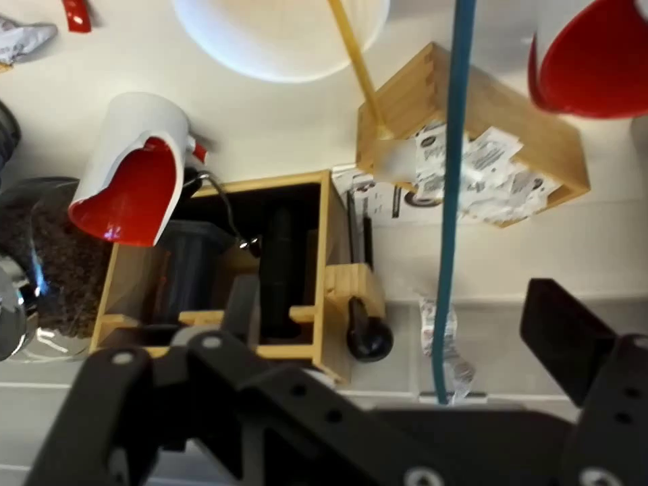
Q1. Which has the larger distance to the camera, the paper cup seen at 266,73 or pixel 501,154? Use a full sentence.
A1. Measured from the camera, the farther of the paper cup seen at 266,73 and pixel 501,154 is pixel 501,154.

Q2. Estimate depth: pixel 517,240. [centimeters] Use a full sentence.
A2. From where the picture was taken, pixel 517,240 is about 57.8cm away.

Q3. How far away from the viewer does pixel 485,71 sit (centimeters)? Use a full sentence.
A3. In this image, the depth of pixel 485,71 is roughly 38.8cm.

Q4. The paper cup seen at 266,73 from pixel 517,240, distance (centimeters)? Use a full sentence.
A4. Measured in 3D, the distance from the paper cup seen at 266,73 to pixel 517,240 is 42.6cm.

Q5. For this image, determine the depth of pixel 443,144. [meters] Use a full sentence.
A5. Along the camera's viewing axis, pixel 443,144 is 0.371m out.

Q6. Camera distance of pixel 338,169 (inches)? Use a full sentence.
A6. The distance from the camera to pixel 338,169 is 20.1in.

